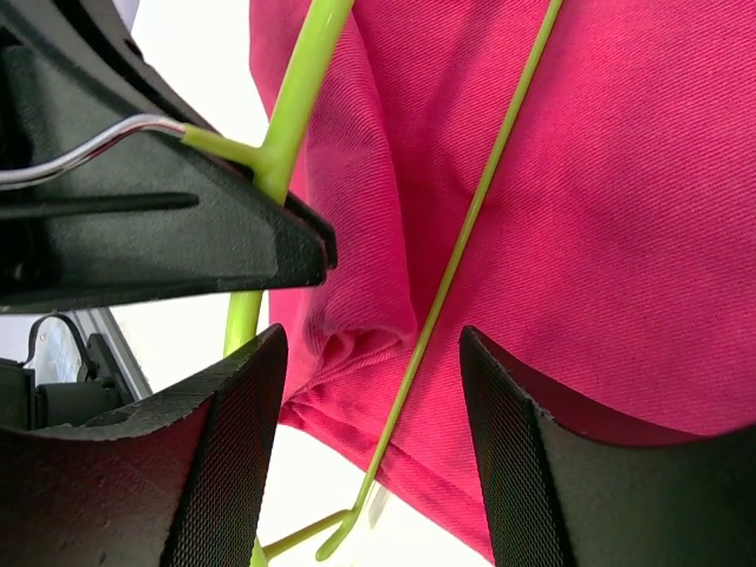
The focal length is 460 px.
**Need the left-right offset of the cloth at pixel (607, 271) wrt the fingertips. No need to be exact.**
8cm right

